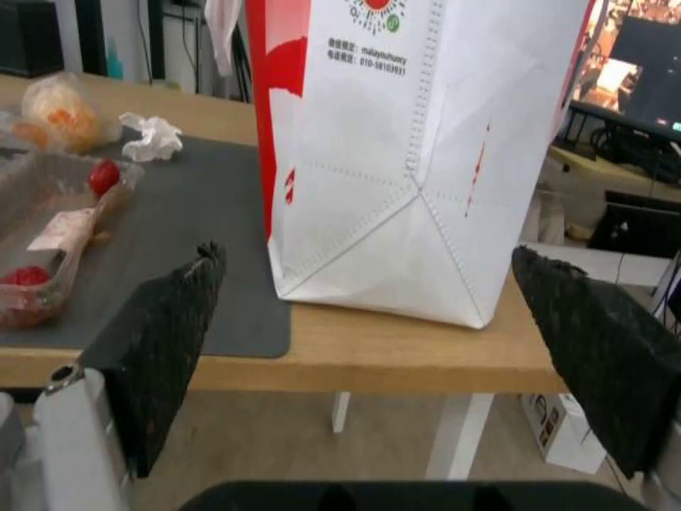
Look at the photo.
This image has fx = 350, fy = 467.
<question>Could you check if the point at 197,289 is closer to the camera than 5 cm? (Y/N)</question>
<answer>N</answer>
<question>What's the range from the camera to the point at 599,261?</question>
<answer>156.7 cm</answer>
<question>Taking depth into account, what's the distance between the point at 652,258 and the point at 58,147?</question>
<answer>219.1 cm</answer>
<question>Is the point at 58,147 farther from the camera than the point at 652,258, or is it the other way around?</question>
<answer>the point at 652,258</answer>
